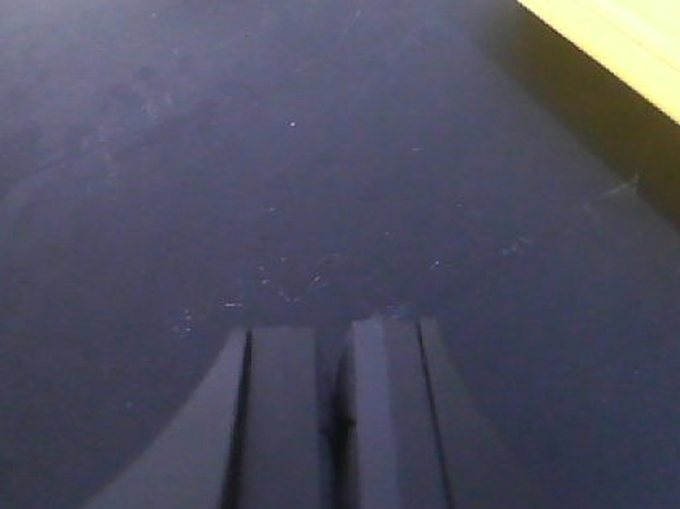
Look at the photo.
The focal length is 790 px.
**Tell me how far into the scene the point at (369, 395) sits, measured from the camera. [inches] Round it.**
Around 4 in

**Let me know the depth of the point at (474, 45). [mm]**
Around 352 mm

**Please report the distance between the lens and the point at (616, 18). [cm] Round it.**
Around 33 cm

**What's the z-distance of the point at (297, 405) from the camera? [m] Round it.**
Around 0.10 m

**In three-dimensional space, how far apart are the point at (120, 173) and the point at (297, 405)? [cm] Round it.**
Around 31 cm

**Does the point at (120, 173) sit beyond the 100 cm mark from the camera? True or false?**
False

